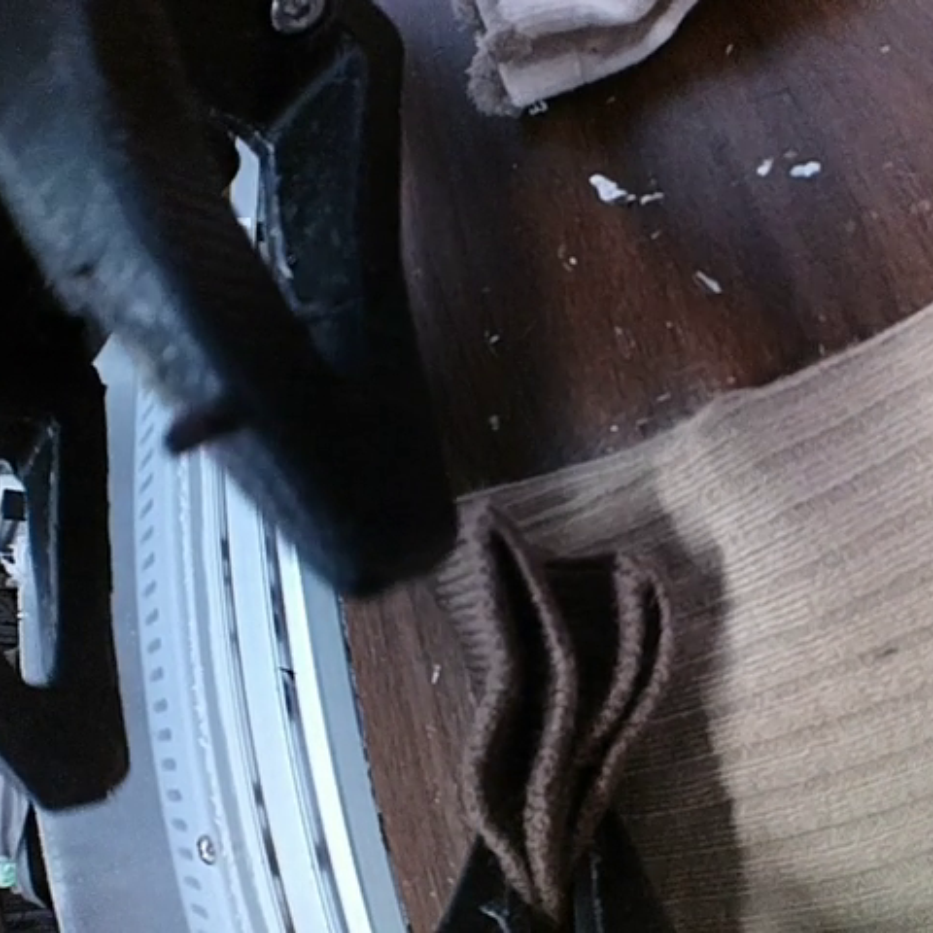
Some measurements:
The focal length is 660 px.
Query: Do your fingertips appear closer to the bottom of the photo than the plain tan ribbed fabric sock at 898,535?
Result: yes
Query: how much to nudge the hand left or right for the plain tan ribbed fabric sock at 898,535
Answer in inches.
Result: right 1.7 inches
